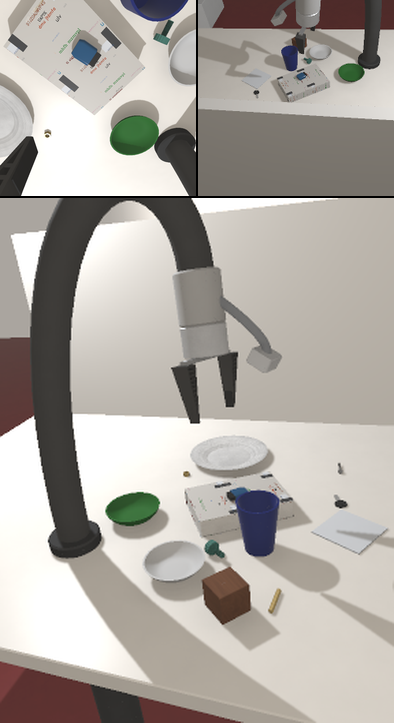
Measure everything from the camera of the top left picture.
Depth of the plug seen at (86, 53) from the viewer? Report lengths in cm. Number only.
22.7
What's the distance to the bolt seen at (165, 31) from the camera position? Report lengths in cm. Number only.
25.4
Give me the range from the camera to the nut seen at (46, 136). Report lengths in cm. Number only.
34.0
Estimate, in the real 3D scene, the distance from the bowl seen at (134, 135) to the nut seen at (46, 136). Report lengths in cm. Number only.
18.6
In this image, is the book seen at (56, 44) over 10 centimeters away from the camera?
Yep
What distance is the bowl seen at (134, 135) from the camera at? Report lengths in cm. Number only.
35.9
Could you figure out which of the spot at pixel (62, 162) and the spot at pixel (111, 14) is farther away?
spot at pixel (62, 162)
